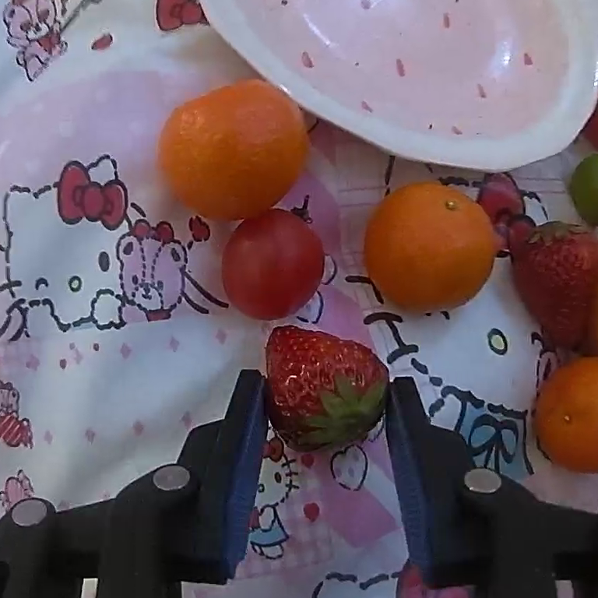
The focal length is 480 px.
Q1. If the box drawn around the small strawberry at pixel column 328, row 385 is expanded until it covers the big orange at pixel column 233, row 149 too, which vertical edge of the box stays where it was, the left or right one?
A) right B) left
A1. A)

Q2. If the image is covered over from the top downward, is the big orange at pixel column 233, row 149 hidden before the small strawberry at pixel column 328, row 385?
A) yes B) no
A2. A)

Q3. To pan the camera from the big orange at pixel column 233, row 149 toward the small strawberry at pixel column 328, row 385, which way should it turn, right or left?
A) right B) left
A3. A)

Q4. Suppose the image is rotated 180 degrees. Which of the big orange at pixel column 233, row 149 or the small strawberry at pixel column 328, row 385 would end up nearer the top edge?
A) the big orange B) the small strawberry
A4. B)

